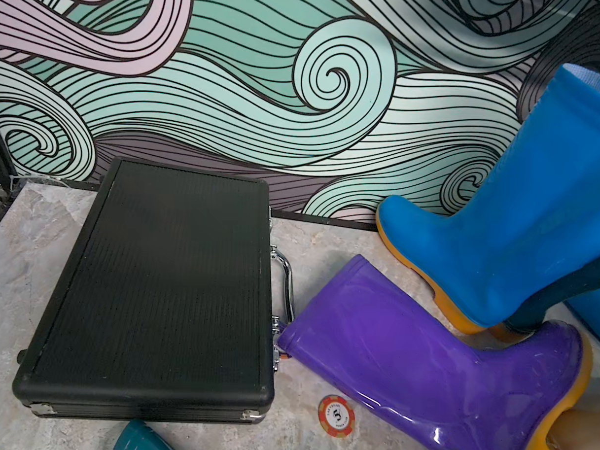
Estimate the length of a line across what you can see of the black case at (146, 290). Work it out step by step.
Physical size ≈ 19.8 cm
Opposite edges: (56, 286), (270, 297)
Apparent size = √((270 − 56)² + (297 − 286)²) = 214 px
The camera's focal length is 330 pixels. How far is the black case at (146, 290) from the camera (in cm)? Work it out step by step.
Distance from the camera = focal length × physical size ÷ apparent size = 330 × 19.8 ÷ 214 = 30.5 cm
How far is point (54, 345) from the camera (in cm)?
27.0
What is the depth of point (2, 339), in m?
0.32
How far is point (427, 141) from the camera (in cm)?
49.3
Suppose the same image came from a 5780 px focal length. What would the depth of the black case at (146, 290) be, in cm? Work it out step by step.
Distance from the camera = focal length × physical size ÷ apparent size = 5780 × 19.8 ÷ 214 = 534.8 cm
